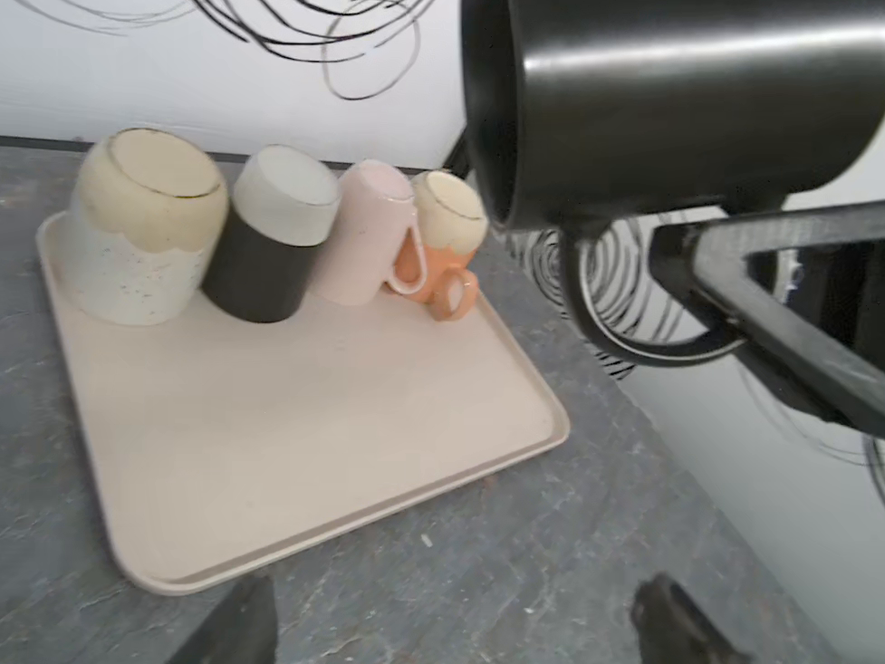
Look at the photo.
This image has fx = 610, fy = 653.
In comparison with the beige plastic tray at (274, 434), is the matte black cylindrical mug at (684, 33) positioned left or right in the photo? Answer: Right.
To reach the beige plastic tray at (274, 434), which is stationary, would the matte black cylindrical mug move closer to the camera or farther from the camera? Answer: Farther.
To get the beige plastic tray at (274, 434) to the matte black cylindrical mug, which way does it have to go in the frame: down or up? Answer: Up.
